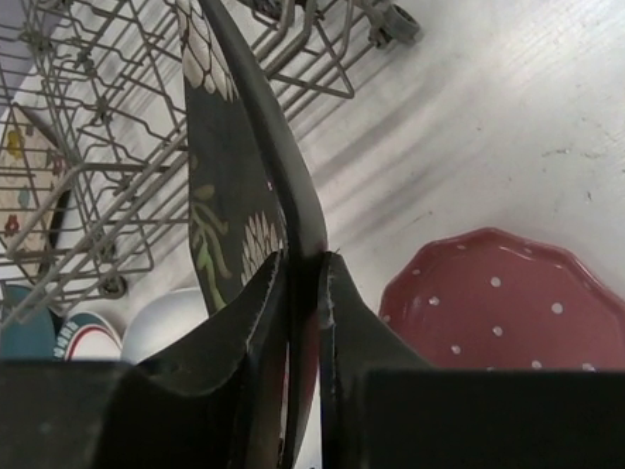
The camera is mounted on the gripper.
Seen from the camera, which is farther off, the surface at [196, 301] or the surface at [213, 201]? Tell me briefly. It's the surface at [196, 301].
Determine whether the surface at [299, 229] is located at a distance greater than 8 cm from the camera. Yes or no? Yes.
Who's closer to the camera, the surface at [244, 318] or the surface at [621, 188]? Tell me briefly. The surface at [244, 318], I think.
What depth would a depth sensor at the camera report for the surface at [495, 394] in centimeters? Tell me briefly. Depth: 3.3 cm.
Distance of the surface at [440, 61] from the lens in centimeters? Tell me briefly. Close to 41.7 cm.
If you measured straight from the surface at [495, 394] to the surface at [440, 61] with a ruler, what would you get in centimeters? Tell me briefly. Just about 41.9 cm.
